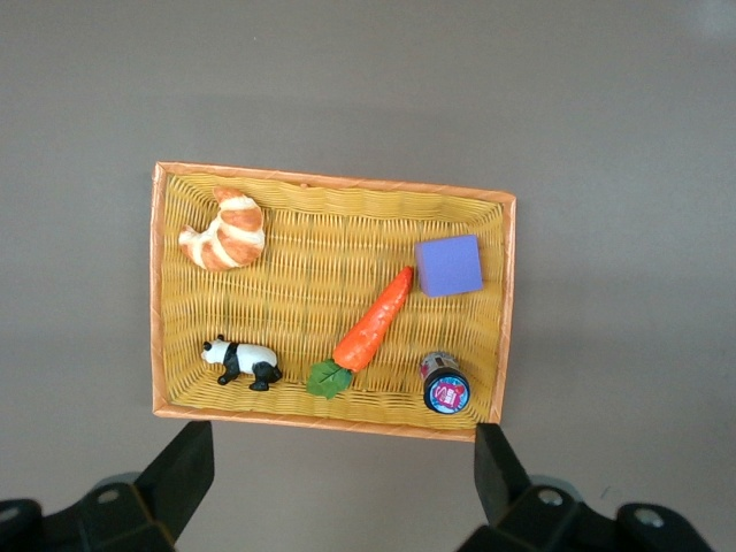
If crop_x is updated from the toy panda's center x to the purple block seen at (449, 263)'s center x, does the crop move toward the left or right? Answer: right
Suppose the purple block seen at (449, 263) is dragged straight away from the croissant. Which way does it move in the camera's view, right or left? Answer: right
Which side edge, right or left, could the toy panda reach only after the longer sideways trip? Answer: right
